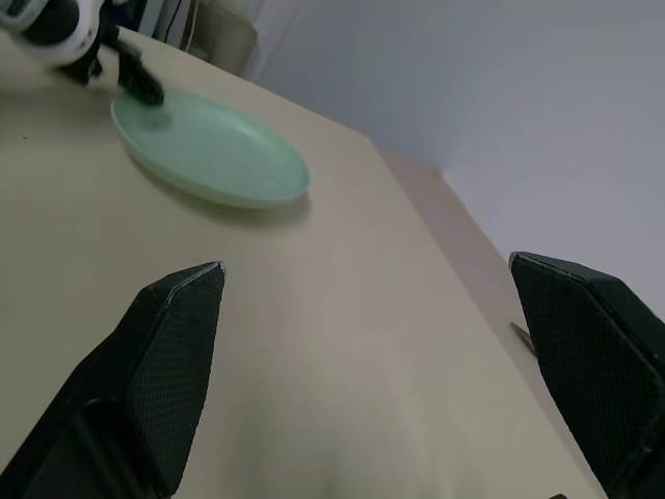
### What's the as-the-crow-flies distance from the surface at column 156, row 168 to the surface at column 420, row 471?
Around 30.8 cm.

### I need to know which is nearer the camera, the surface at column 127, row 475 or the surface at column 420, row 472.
The surface at column 127, row 475.

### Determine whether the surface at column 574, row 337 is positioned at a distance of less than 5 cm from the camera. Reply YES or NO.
NO.

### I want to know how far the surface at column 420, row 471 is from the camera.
Around 28.0 cm.

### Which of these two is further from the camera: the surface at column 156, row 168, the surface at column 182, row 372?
The surface at column 156, row 168.

